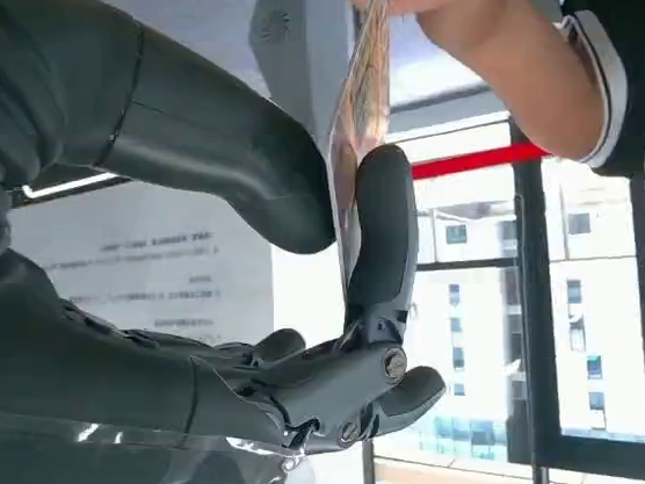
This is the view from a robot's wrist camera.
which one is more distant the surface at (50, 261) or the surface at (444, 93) the surface at (50, 261)
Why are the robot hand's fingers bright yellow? They aren't yellow; they're dark grey.
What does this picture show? A dark grey robotic hand pinches a thin, flat, shiny item that a person's hand is also holding, with a white sheet of text and windows looking onto a pale building behind them.
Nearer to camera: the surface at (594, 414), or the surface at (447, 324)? the surface at (594, 414)
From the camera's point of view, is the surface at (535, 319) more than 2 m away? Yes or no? yes
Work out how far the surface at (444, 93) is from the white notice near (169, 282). 2.46 m
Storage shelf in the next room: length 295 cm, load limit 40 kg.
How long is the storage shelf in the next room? 295 cm
